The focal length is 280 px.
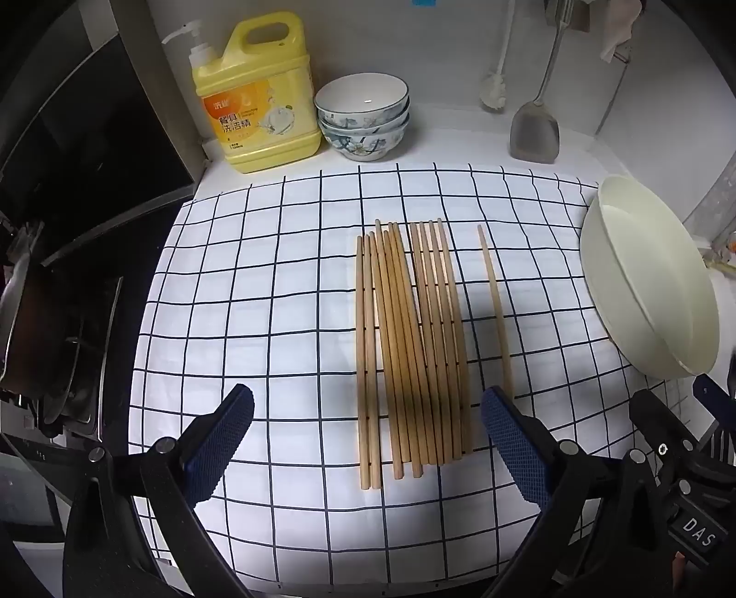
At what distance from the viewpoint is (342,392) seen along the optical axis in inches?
8.93

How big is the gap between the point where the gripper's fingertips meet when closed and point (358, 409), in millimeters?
101

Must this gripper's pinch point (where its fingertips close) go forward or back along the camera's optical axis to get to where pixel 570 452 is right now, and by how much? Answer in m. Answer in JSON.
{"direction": "back", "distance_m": 0.073}

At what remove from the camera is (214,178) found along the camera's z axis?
358 millimetres

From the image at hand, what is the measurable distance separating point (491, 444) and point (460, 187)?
0.934ft

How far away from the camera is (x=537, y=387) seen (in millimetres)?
220

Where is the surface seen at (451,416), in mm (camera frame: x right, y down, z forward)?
(69, 90, 215)

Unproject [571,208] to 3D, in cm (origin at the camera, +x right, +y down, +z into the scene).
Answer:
(28.8, -14.1, 30.5)

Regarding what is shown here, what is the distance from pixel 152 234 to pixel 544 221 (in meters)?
0.550

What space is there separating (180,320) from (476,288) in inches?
12.14

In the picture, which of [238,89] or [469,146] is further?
[469,146]

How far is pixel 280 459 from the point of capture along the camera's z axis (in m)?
0.203

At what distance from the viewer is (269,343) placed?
0.247 metres

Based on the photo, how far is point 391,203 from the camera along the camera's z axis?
0.308 meters

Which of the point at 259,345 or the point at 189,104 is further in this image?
the point at 189,104

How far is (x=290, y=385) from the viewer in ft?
0.757

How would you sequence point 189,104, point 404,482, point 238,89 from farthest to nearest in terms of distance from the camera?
1. point 189,104
2. point 238,89
3. point 404,482

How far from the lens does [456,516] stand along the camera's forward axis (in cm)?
17.8

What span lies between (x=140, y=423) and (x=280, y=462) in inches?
6.20

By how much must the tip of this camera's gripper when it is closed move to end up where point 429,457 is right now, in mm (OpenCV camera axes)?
(50, 86, 70)

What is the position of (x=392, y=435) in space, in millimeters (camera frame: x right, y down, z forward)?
(20, 102, 210)

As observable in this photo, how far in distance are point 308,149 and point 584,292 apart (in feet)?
1.309

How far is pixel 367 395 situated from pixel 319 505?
104 mm

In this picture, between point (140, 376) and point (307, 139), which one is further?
point (307, 139)

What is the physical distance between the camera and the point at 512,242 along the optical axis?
28.4cm

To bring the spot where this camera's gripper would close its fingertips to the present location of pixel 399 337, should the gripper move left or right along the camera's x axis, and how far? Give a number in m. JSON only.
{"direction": "right", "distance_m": 0.027}

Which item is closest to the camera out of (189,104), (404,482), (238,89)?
(404,482)
